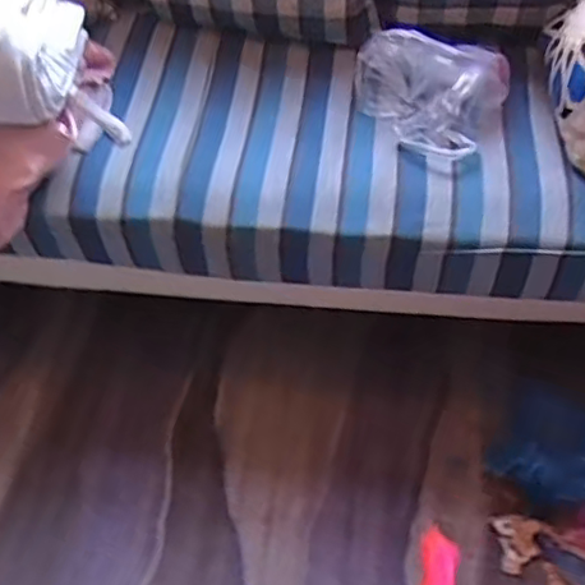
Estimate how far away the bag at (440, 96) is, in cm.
122.6
